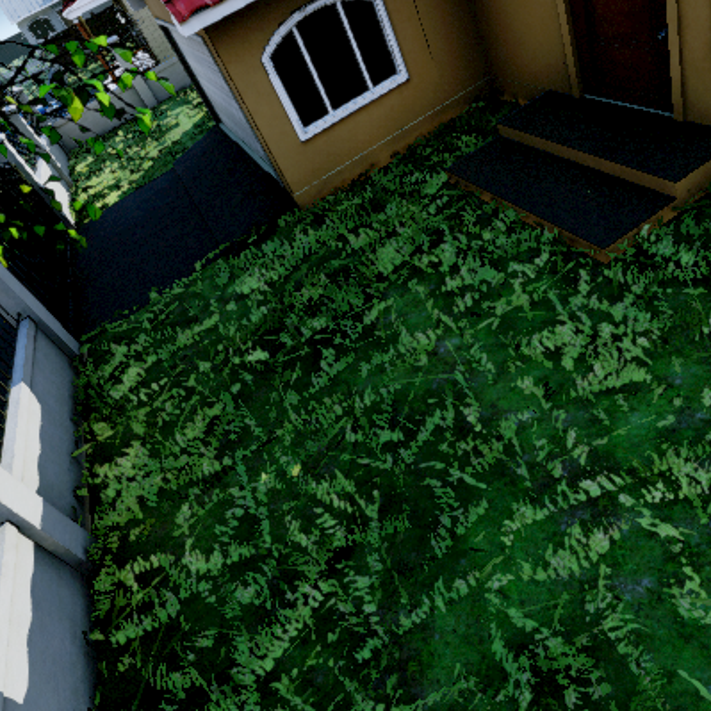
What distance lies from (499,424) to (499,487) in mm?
563

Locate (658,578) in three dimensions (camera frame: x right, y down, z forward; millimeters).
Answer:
(1974, 1412, 3968)

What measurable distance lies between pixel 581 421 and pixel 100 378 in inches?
243

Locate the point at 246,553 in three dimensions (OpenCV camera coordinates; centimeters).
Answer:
(-92, 163, 517)

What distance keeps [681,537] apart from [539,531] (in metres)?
0.98

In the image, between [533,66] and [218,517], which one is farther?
[533,66]

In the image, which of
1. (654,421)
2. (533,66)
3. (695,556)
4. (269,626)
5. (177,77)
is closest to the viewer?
(695,556)

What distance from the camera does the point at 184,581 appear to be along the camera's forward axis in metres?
5.20

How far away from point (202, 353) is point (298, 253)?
1.91 metres

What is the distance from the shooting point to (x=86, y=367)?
26.8 ft

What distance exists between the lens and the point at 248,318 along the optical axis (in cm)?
776

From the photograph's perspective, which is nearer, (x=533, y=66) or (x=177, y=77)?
(x=533, y=66)

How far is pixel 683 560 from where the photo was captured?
380cm

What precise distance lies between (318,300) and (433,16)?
4922 mm

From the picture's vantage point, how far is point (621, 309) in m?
5.27

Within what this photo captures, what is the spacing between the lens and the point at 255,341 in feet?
24.3

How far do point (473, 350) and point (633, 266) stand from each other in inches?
68.9

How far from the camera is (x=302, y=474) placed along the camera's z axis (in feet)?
17.7

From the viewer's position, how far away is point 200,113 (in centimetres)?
1529

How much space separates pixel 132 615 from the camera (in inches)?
221

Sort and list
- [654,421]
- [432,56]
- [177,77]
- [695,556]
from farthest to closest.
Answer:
1. [177,77]
2. [432,56]
3. [654,421]
4. [695,556]

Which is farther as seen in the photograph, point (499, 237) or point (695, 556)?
point (499, 237)

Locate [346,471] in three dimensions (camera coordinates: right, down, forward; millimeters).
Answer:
(-85, 1064, 5699)
